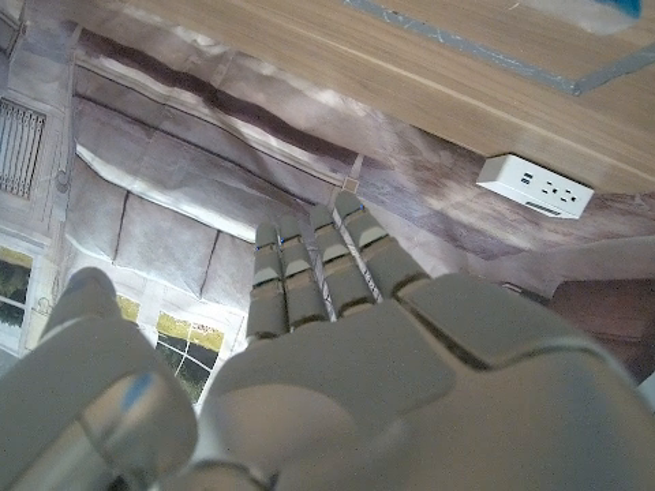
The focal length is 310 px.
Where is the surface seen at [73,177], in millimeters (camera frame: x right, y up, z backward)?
(-514, 126, -549)

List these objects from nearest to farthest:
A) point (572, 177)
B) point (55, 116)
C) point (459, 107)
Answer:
point (459, 107)
point (572, 177)
point (55, 116)

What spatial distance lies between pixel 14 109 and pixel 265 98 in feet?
1.822

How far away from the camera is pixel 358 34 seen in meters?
0.363

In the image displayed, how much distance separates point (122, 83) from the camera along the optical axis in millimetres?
529

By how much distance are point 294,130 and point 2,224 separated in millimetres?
703

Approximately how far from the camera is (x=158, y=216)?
547mm

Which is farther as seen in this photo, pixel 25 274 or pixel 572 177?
pixel 25 274

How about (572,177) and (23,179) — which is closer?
(572,177)

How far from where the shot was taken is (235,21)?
1.481ft

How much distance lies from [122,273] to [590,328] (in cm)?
86.2

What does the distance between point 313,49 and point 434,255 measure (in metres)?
0.381

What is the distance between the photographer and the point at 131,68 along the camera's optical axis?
533mm

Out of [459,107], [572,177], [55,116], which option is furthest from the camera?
[55,116]

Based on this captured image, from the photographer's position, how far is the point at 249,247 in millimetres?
566

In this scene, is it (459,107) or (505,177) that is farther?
(505,177)

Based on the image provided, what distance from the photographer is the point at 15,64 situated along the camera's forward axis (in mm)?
561

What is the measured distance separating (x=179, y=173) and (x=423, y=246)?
1.543ft

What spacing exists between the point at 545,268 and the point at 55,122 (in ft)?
3.334

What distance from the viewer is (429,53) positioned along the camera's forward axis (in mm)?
350

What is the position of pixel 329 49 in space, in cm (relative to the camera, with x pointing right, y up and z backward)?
(-0.1, 24.4, -42.4)

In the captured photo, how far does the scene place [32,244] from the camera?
61.7 centimetres

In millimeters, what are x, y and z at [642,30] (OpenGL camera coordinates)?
(203, 130, -238)
